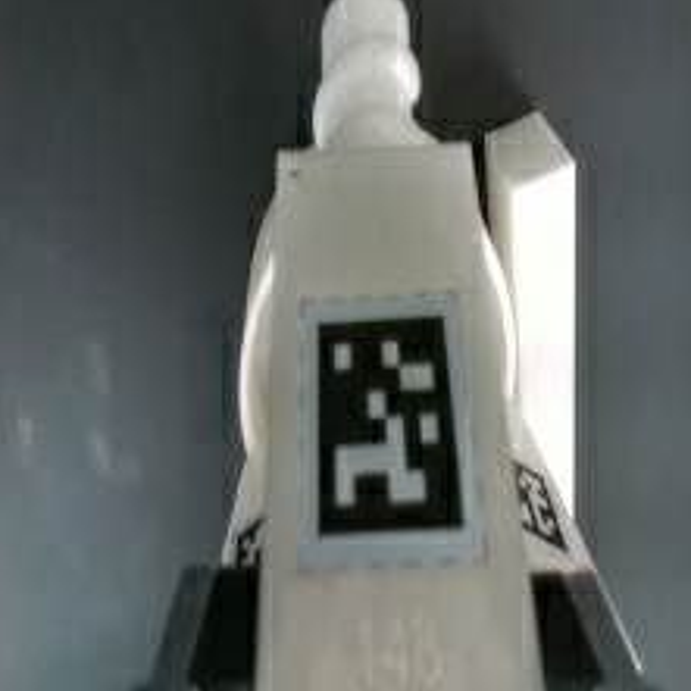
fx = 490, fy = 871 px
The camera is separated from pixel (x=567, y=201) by 16.3 cm.
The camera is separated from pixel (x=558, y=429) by 19.2 cm.
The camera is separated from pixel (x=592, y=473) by 24.4 cm.
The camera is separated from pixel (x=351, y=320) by 7.9 cm.
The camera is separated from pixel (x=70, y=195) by 18.2 cm.
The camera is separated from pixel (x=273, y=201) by 18.6 cm.
